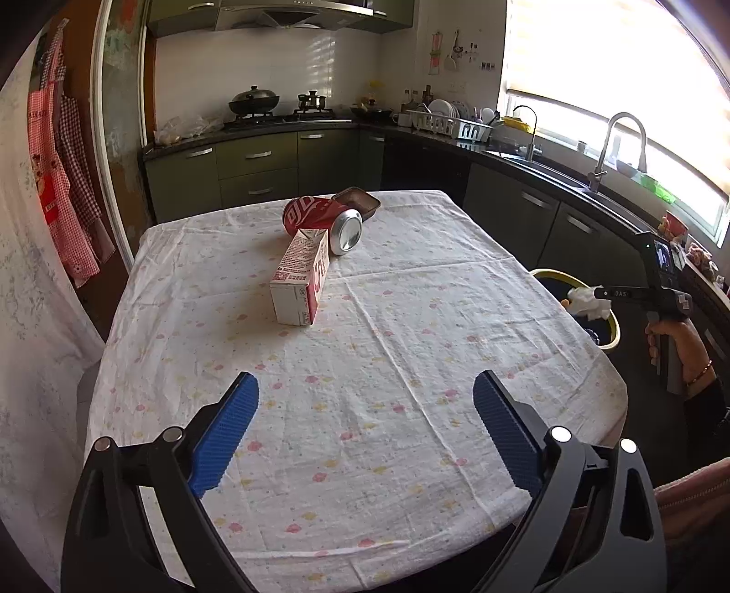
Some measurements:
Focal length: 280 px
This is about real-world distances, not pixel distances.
The direct distance between the point at (536,314) and the point at (306,293) works out to 28.7 centimeters.
In terms of distance to the camera, between the point at (426,149) and the point at (413,484) the larger belongs to the point at (426,149).
Measured from the camera, the point at (538,502) is 4.1 centimeters away.
Between the point at (413,150) and the point at (536,314), the one closer to the camera is the point at (536,314).
From where the picture was taken, the point at (306,293) is about 25.0 centimeters away.
A straight line from the point at (426,149) to the point at (413,150) would be 9.4 centimeters long.
